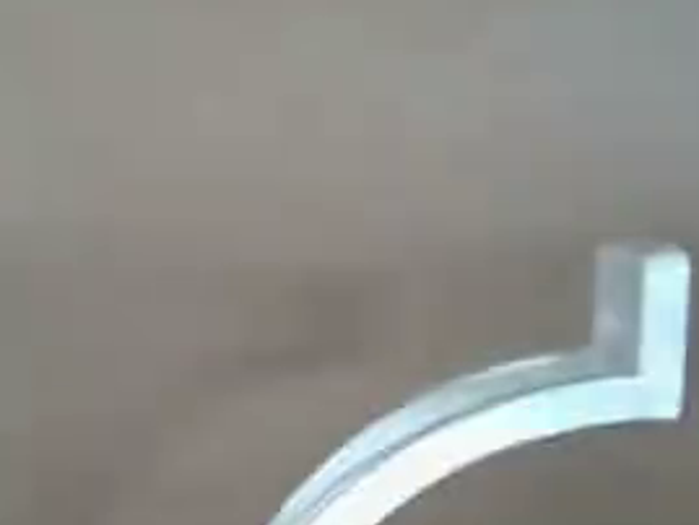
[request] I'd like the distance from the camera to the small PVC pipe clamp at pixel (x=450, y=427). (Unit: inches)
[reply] About 5.3 inches.
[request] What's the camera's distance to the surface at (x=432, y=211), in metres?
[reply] About 0.219 metres.
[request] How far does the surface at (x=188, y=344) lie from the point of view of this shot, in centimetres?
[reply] About 21.1 centimetres.
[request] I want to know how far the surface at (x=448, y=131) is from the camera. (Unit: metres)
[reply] About 0.217 metres.
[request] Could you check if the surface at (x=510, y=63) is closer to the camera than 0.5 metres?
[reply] Yes.
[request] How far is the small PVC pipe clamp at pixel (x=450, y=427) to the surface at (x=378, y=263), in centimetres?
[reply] About 8.6 centimetres.
